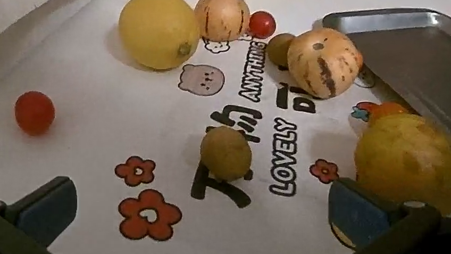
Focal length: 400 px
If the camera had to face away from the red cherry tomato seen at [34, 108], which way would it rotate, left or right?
right

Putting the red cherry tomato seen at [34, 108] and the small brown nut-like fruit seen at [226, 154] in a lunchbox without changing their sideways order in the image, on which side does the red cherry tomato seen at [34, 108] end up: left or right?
left

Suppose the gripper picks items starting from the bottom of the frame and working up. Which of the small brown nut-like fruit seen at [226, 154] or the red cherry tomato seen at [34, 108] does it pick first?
the small brown nut-like fruit

